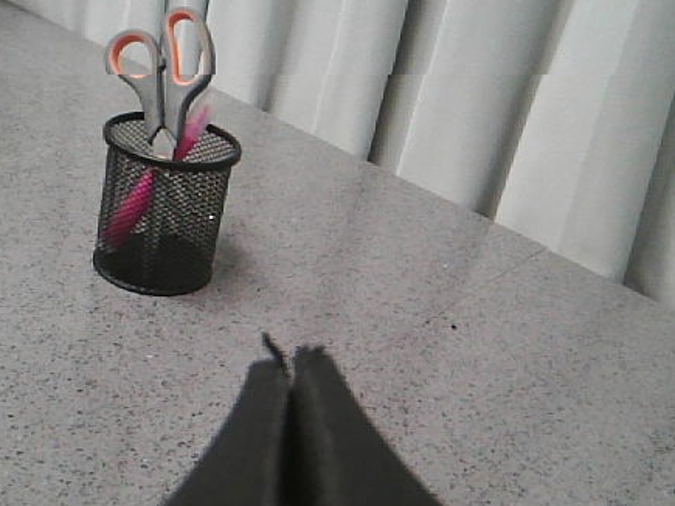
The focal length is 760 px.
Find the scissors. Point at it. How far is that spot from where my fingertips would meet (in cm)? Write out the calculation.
Where the fingertips would meet: at (301, 426), depth ≈ 11.7 cm
Scissors: at (165, 92), depth ≈ 51.5 cm
Ahead = object depth − fingertip depth = 51.5 − 11.7 = 39.8 cm
Right of the fingertips ≈ -9.0 cm
Down from the fingertips ≈ -11.8 cm
Total distance = √(ahead² + right² + down²) = √(39.8² + (-9.0)² + (-11.8)²) = 42.5 cm
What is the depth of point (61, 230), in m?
0.546
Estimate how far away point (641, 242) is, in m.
0.711
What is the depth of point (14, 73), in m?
0.840
